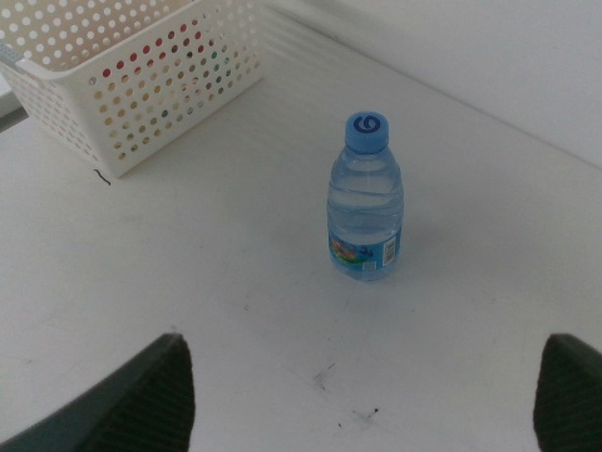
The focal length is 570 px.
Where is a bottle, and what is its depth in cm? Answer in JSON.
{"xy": [366, 202], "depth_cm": 44.0}
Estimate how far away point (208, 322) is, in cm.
50.3
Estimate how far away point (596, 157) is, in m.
0.619
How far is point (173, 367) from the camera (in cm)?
10.5
